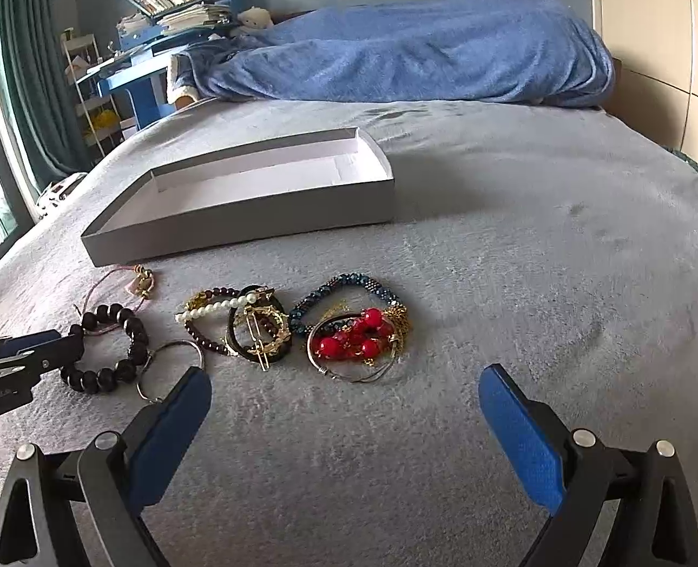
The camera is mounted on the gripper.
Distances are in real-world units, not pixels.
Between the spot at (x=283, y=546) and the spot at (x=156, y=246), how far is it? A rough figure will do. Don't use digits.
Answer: Two hundred fifty-one millimetres
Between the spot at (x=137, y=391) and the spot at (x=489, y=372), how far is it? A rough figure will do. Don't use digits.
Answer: One hundred eighty-one millimetres
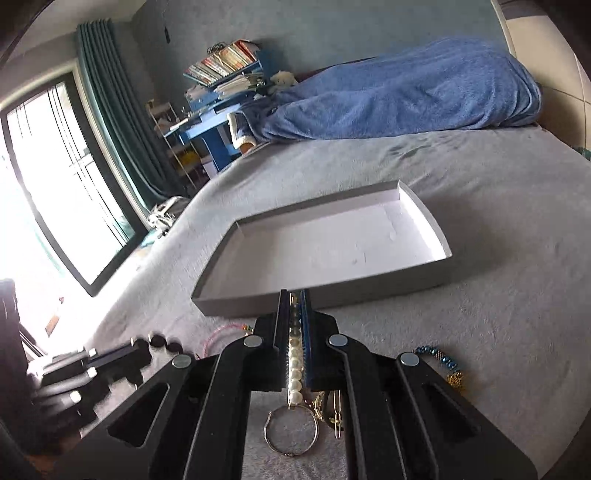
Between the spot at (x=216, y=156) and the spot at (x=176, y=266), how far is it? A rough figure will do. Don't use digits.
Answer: One thousand six hundred thirty-two millimetres
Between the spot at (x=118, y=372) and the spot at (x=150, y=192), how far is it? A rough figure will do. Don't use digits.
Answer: One thousand nine hundred sixty-eight millimetres
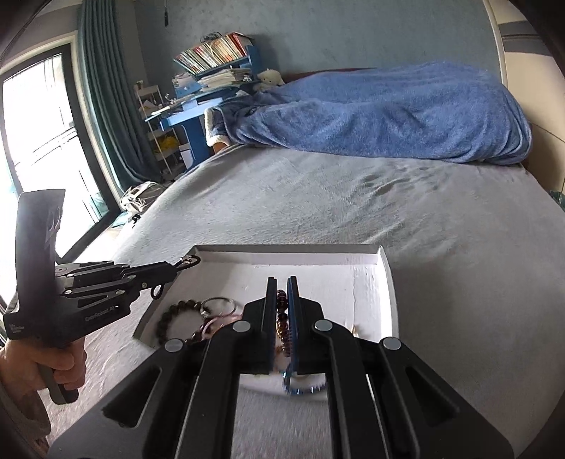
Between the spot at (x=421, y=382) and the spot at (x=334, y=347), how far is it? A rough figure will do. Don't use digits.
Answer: Thirty-three millimetres
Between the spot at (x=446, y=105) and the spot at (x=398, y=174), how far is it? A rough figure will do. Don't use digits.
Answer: Four hundred nine millimetres
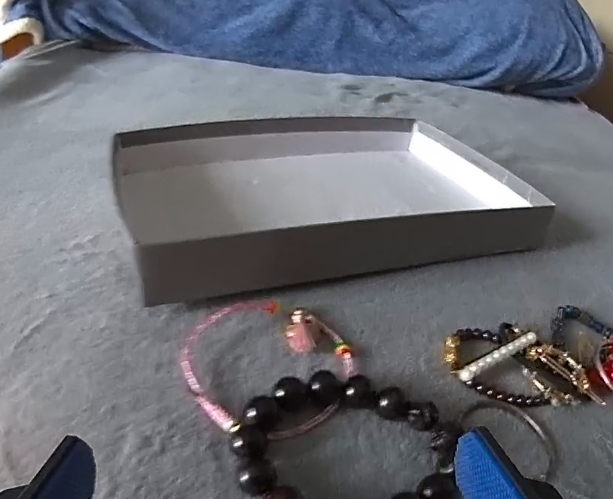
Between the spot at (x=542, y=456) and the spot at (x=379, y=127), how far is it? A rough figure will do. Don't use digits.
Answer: Three hundred twenty-eight millimetres
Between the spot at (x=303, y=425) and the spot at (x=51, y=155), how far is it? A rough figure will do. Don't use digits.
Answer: Three hundred fifty-one millimetres
